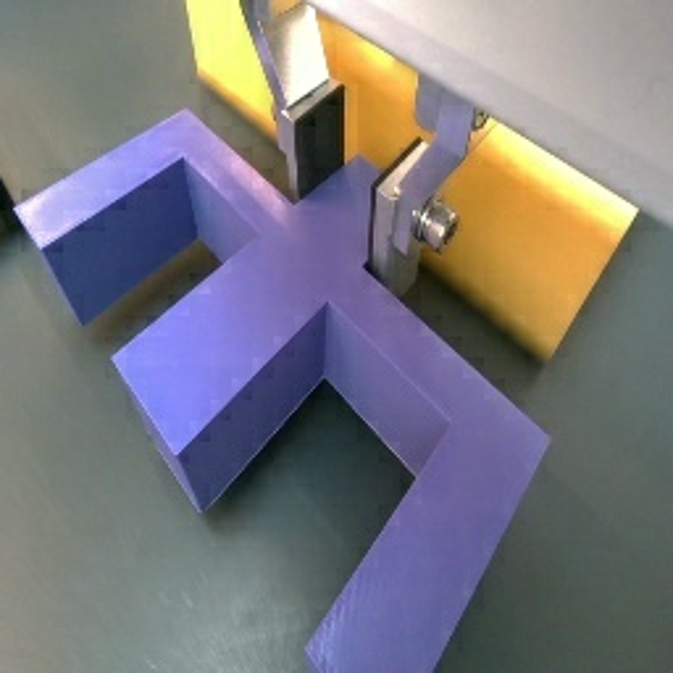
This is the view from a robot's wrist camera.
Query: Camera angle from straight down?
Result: Roughly 37 deg.
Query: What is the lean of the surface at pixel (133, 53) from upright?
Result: Roughly 90 deg.
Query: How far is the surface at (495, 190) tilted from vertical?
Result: Roughly 1 deg.
